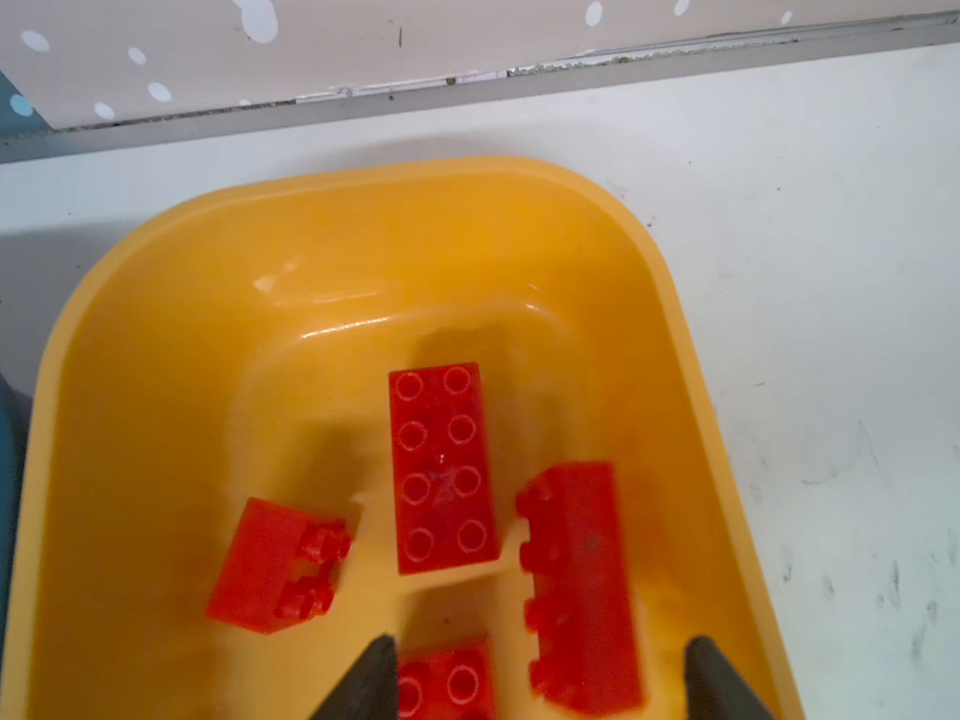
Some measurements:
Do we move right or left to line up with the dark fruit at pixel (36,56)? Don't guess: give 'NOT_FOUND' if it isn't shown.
NOT_FOUND
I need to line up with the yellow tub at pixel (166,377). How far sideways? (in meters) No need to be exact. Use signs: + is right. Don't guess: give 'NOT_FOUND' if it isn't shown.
-0.11
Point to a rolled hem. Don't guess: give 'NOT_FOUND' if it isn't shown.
NOT_FOUND
